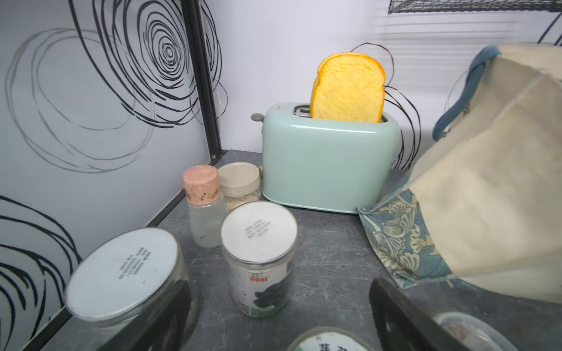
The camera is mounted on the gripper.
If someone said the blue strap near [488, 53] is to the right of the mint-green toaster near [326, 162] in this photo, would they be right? yes
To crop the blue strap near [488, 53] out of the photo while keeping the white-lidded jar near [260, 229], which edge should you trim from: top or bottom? top
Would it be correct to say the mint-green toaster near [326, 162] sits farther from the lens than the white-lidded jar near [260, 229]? yes
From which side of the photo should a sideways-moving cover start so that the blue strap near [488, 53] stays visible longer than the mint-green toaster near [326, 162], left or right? left
